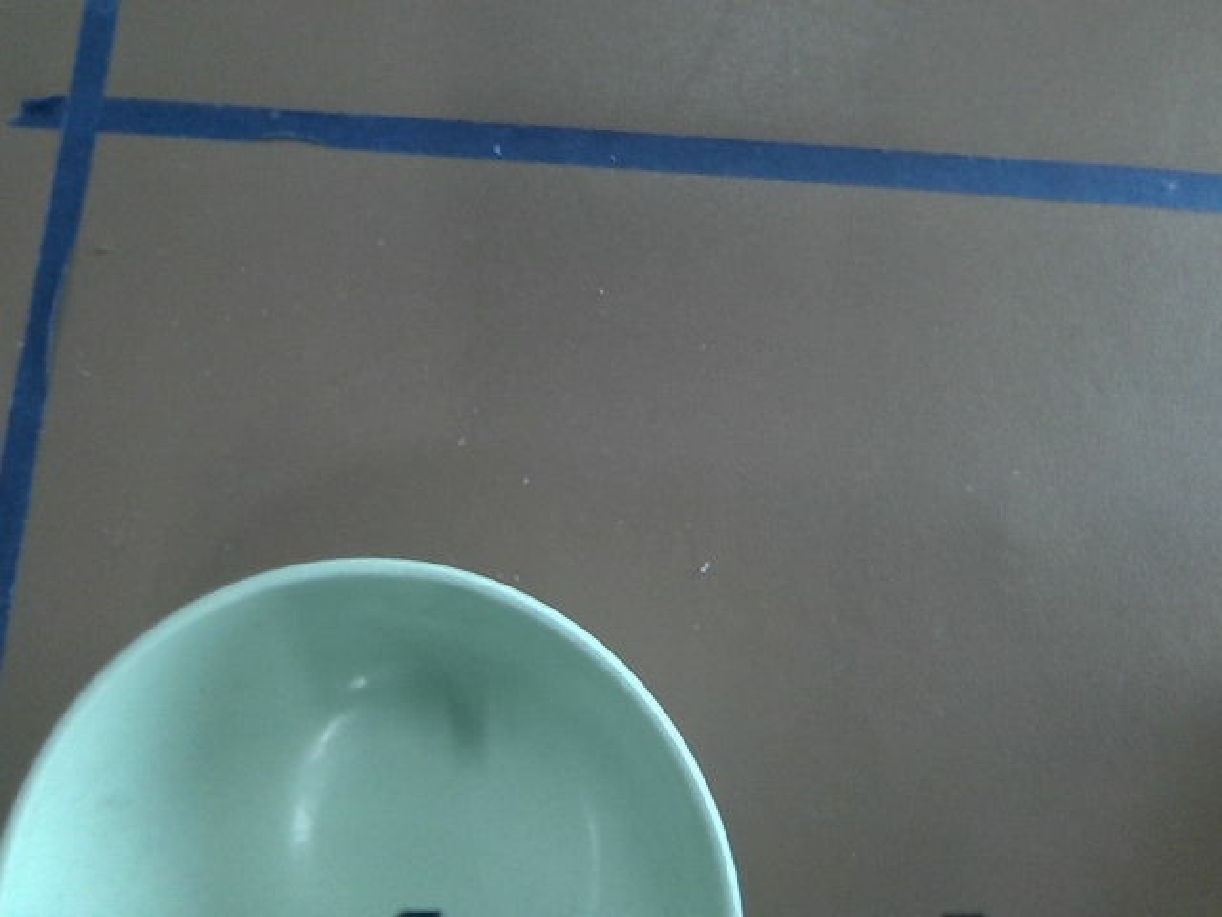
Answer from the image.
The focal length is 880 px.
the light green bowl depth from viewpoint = 0.207 m.
